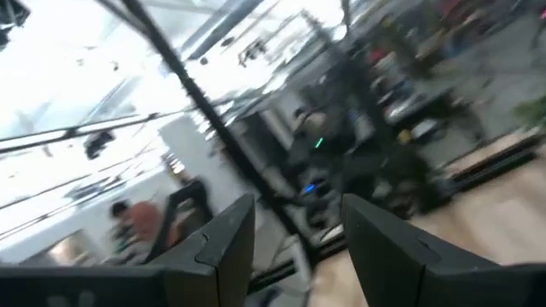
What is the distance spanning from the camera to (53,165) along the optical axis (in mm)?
3785

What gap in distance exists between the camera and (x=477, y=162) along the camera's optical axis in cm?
75.1

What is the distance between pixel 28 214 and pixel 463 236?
4.518 metres

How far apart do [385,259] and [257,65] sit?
193.80 inches

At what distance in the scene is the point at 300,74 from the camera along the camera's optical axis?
15.794 feet

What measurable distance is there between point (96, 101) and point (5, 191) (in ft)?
4.970

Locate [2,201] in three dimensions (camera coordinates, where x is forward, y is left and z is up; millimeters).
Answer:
(3437, 3252, -576)

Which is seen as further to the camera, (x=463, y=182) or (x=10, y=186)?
(x=10, y=186)

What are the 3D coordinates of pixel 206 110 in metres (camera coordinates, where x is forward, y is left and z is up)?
(0.820, 0.187, 0.120)

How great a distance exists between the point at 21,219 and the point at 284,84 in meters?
4.004

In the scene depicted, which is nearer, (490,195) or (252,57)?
(490,195)

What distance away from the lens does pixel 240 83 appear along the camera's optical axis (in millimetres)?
4773

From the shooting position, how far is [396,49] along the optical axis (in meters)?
1.540

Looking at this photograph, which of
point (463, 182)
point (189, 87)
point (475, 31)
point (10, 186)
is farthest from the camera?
point (475, 31)

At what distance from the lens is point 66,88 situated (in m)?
3.672

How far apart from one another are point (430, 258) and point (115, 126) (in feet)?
15.385

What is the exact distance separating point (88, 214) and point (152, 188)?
33.85 inches

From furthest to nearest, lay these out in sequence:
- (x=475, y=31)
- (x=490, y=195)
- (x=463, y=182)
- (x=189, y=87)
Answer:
(x=475, y=31), (x=189, y=87), (x=463, y=182), (x=490, y=195)

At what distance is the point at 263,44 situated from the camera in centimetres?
471.9

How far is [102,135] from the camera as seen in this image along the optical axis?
4082mm

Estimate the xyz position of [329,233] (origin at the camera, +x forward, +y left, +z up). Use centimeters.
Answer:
(93.6, -18.2, -25.8)

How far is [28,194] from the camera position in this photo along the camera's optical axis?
357.9 cm

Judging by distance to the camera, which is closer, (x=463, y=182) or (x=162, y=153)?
(x=463, y=182)
